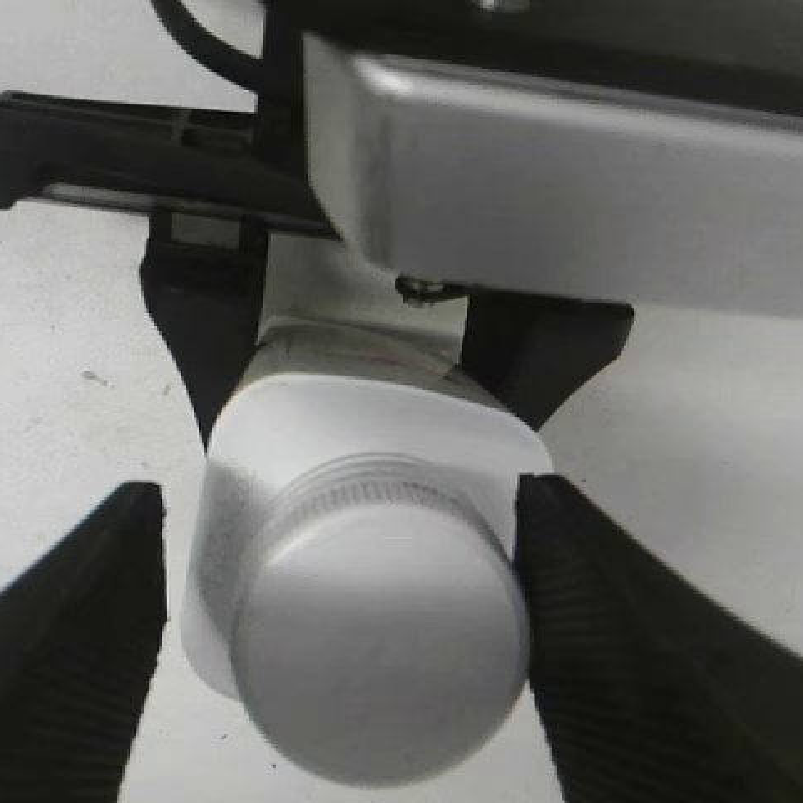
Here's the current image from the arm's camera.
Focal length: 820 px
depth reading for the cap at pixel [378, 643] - 3.8 in
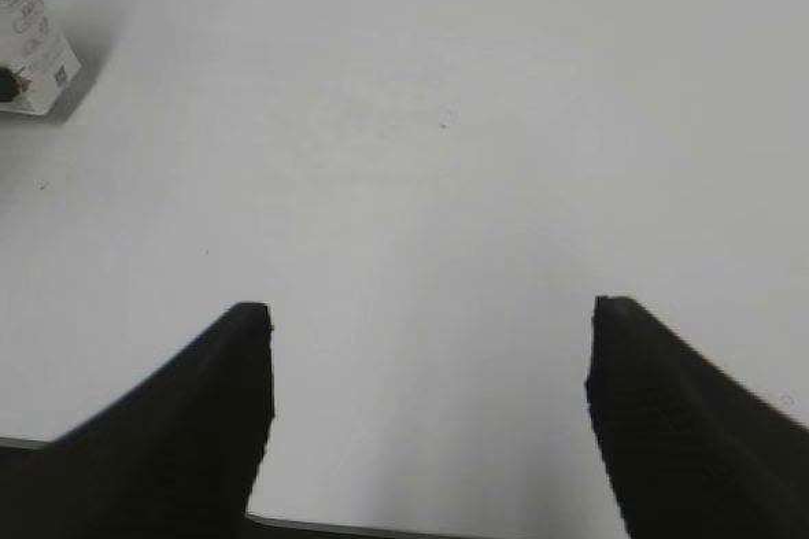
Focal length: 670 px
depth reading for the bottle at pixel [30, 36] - 15.5 in
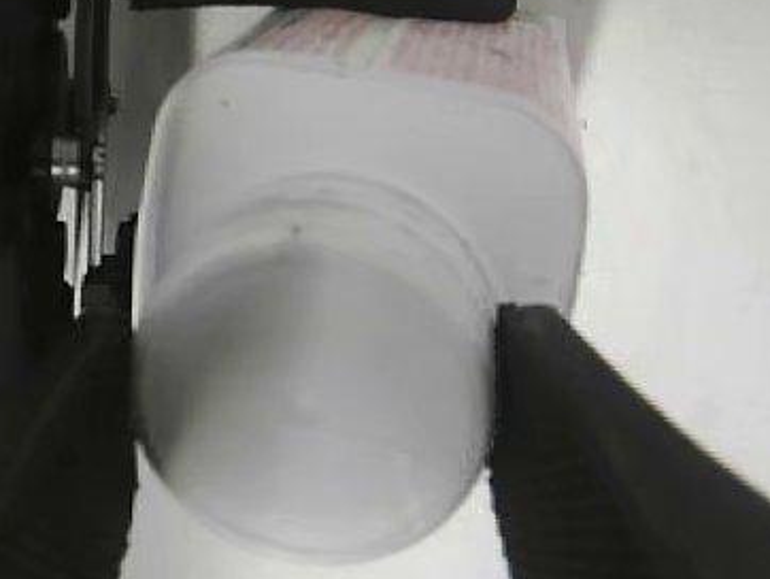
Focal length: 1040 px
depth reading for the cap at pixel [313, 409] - 4.1 in
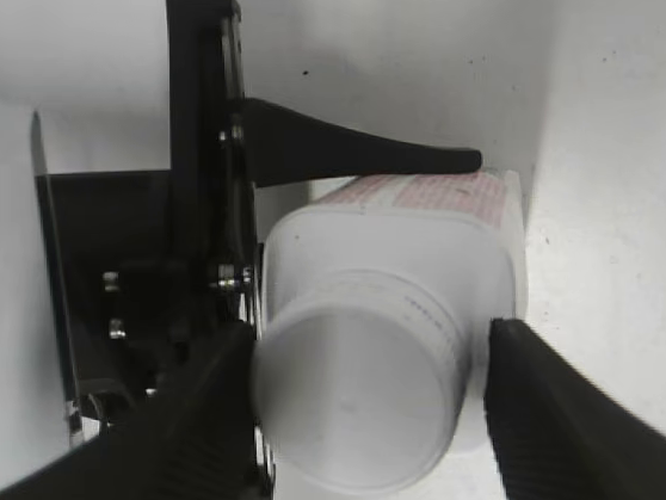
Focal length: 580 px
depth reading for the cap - 3.7 in
